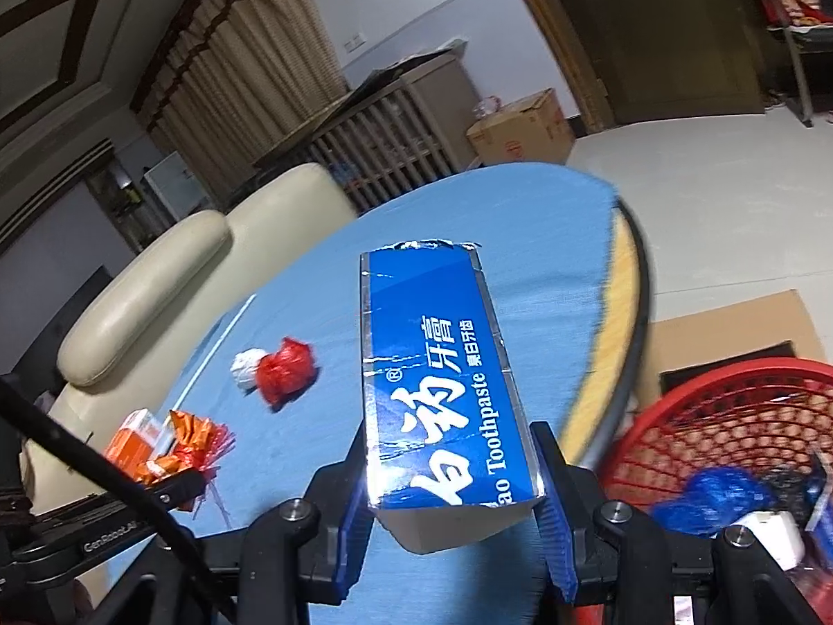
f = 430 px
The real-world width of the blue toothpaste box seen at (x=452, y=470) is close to 1.5 inches.
